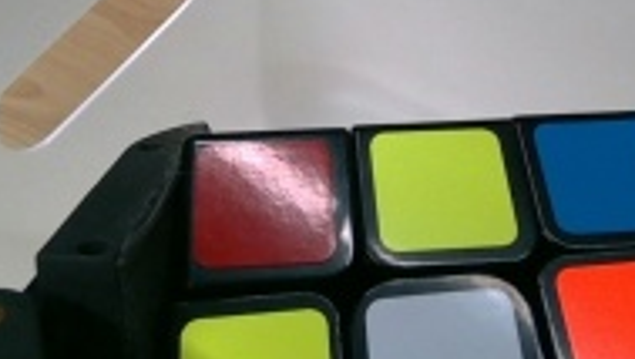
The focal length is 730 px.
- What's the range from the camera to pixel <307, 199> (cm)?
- around 8.9 centimeters
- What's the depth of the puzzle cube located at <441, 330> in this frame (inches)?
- around 3.1 inches
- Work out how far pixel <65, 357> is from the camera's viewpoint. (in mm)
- around 75 millimeters
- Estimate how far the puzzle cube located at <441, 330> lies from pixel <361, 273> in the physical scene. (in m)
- around 0.012 meters
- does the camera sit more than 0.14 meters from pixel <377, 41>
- yes
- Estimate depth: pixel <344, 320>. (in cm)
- around 8.2 centimeters
